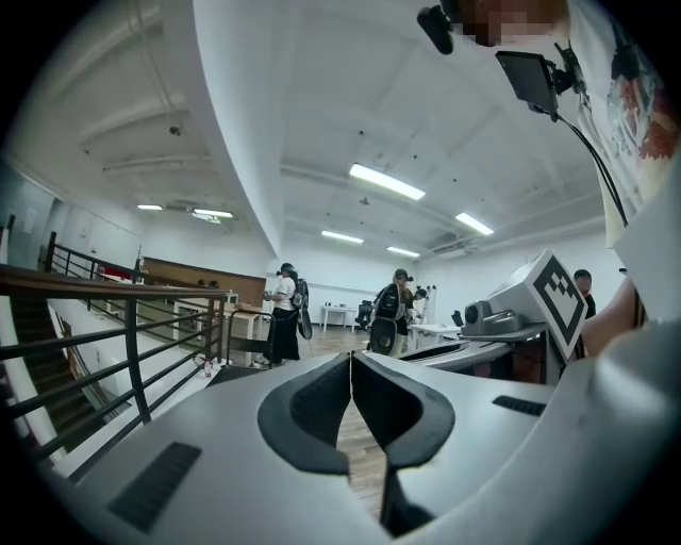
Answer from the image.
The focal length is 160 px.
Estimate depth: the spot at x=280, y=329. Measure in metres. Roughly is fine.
2.0
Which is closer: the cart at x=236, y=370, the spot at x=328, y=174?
cart at x=236, y=370
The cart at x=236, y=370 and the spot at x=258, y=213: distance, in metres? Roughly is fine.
2.1
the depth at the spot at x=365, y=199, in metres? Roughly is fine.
2.7
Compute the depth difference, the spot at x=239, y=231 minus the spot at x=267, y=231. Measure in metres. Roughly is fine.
1.9
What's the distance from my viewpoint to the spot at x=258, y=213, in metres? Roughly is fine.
2.2
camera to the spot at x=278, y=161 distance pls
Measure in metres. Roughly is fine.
2.5
